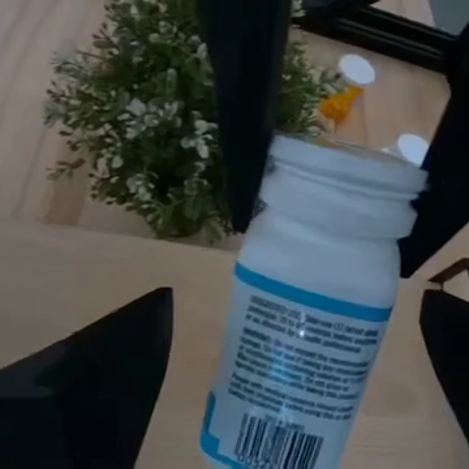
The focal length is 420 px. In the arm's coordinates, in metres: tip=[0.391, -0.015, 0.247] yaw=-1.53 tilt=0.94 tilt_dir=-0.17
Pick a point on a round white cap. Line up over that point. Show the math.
Round white cap: at (356, 67)
Where the gripper would land: (306, 311)
Offset right in the image ≈ 0.143 m
Offset up in the image ≈ 0.378 m
Image right, in the arm's axes = (cos(yaw), sin(yaw)) = (cos(-1.53), sin(-1.53)) = (0.041, -0.999)
Image up, in the arm's axes = (-sin(yaw), cos(yaw)) = (0.999, 0.041)
Move = offset right * image right + offset up * image up = 0.143 * (0.041, -0.999) + 0.378 * (0.999, 0.041) = (0.383, -0.127) m
Goal = tip + move = (0.391, -0.015) + (0.383, -0.127) = (0.774, -0.142) m
Distance to move = sqrt(0.383^2 + (-0.127)^2) = 0.404 m
Already lined up (within 0.02 m)? 0.404 >= 0.02, so no
